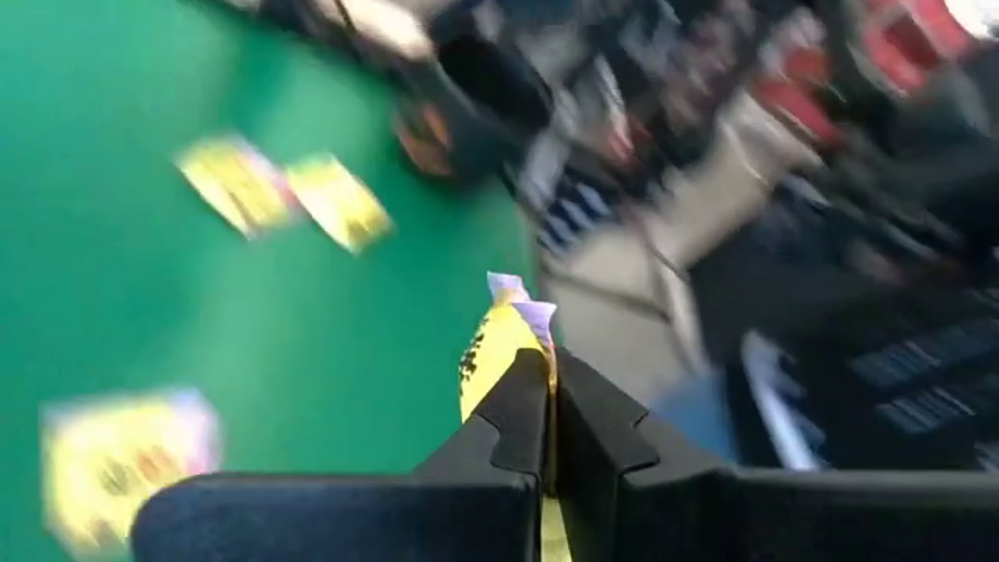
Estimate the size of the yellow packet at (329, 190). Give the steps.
Real span ≈ 10.6 cm
Opposite edges: (305, 162), (372, 240)
Span in pixels = √((372 - 305)² + (240 - 162)²) = 103 px
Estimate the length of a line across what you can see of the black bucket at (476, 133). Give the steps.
Real span ≈ 12.0 cm
Opposite edges: (435, 59), (504, 161)
Span in pixels = √((504 - 435)² + (161 - 59)²) = 123 px
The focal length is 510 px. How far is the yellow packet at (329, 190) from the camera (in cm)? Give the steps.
Distance = focal length · real span / span in pixels = 510 · 10.6 / 103 = 52.5 cm
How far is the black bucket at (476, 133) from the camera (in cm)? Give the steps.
Distance = focal length · real span / span in pixels = 510 · 12.0 / 123 = 49.8 cm
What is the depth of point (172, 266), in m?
0.391
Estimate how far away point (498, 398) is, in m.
0.079
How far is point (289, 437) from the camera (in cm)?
37.6
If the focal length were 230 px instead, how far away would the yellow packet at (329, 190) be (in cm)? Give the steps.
Distance = focal length · real span / span in pixels = 230 · 10.6 / 103 = 23.7 cm
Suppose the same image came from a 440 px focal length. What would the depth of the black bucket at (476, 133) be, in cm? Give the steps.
Distance = focal length · real span / span in pixels = 440 · 12.0 / 123 = 42.9 cm
